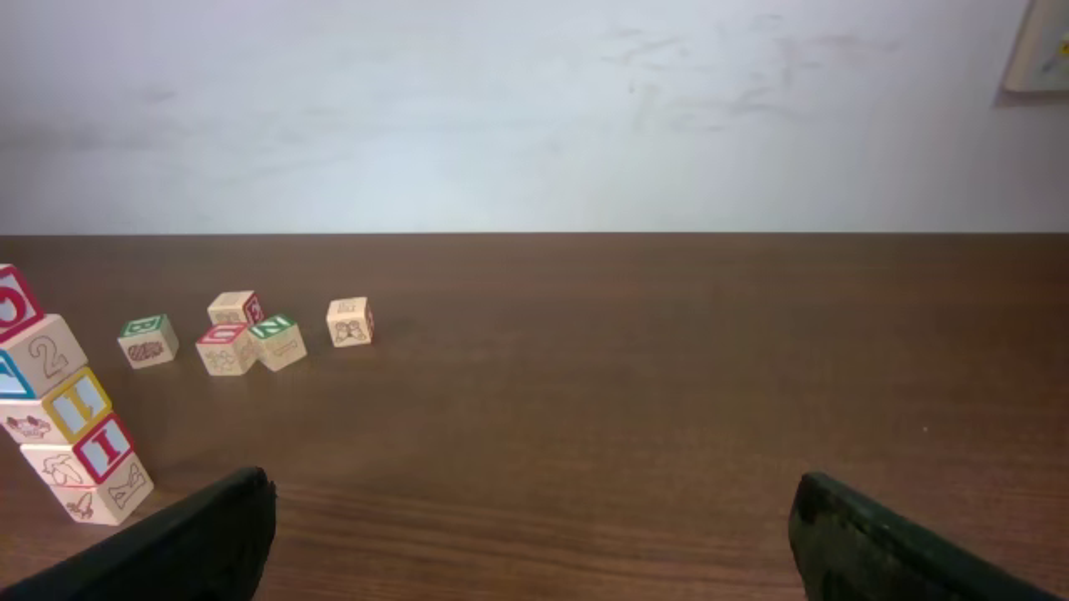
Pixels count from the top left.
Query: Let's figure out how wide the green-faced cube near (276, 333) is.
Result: 1.3 inches
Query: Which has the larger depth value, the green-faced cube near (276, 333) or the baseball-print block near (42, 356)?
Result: the green-faced cube
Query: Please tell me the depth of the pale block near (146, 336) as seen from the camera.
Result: 17.1 inches
